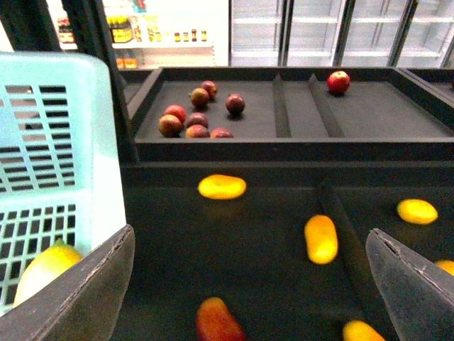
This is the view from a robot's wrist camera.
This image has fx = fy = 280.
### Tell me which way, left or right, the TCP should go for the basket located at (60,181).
Left

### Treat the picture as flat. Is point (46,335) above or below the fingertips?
Below

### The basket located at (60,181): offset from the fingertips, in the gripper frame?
Left 225 mm, down 121 mm, forward 234 mm

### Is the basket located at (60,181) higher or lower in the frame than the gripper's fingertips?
Higher

